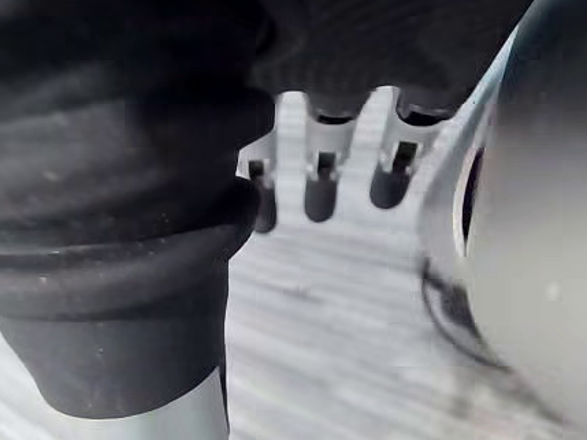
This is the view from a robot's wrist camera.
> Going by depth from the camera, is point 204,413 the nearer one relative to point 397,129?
yes
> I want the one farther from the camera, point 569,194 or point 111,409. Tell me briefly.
point 569,194
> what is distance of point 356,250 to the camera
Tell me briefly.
Looks like 67.8 cm.
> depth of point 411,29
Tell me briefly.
Roughly 6.9 cm.
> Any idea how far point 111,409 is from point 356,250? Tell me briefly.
Roughly 63.6 cm.
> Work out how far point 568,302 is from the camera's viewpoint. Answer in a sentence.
It's roughly 9.7 cm from the lens.
